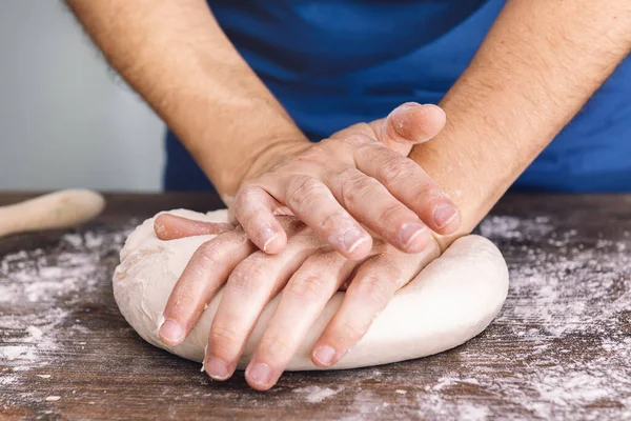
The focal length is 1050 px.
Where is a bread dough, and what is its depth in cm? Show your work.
Location: (391, 333)
Opposite edges: (114, 288), (499, 311)
Size in pixels = sqrt((499 - 114)^2 + (311 - 288)^2) = 386 px
Actual size ≈ 22.0 cm
Depth = focal length * actual size / size in pixels = 1050 * 22.0 / 386 = 59.8 cm
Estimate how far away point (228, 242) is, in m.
0.588
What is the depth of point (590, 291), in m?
0.665
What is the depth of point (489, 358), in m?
0.577
